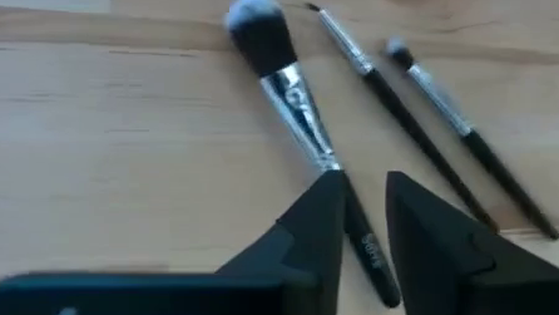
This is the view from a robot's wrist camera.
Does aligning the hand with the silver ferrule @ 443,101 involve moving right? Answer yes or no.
yes

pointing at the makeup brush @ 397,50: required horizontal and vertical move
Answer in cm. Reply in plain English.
In the wrist camera view, aligning the jaws with the makeup brush @ 397,50 takes a move of 1.6 cm to the right and 2.6 cm up.

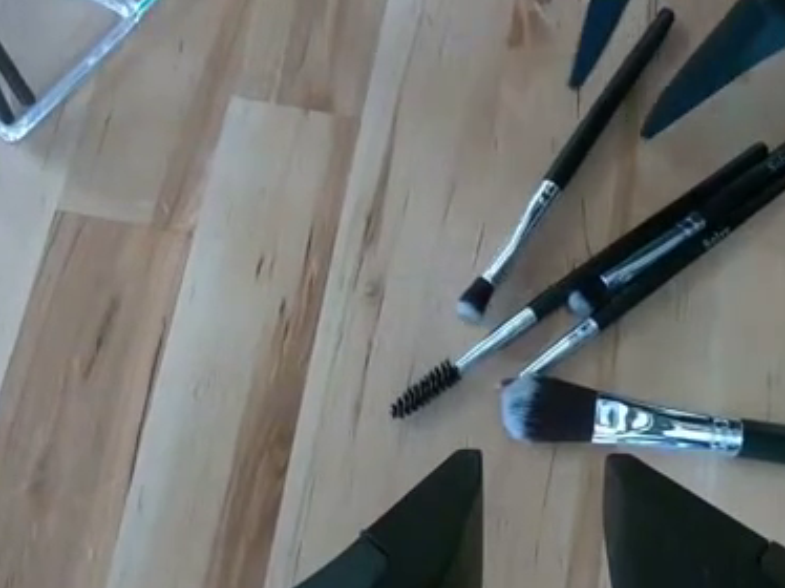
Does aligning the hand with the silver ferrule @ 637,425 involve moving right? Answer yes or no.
yes

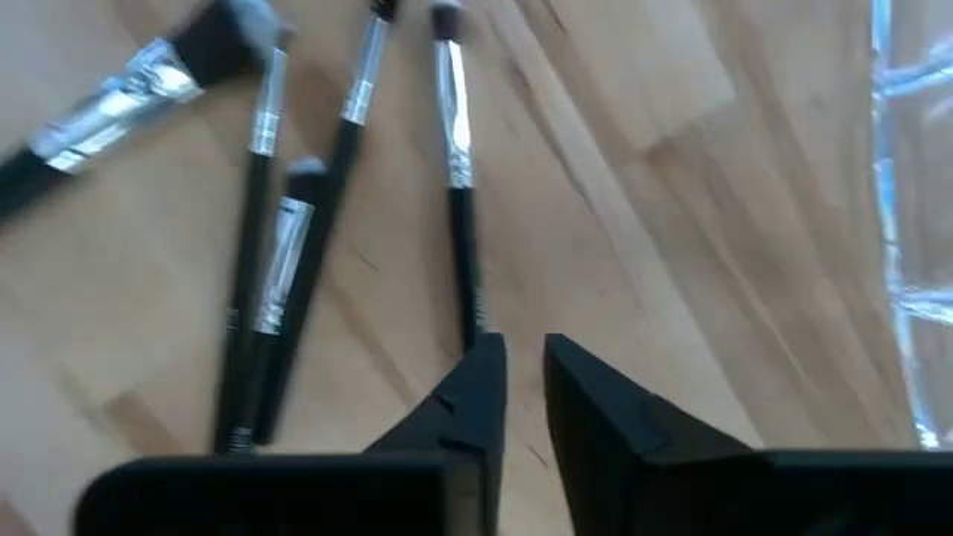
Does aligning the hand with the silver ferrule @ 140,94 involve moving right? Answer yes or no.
no

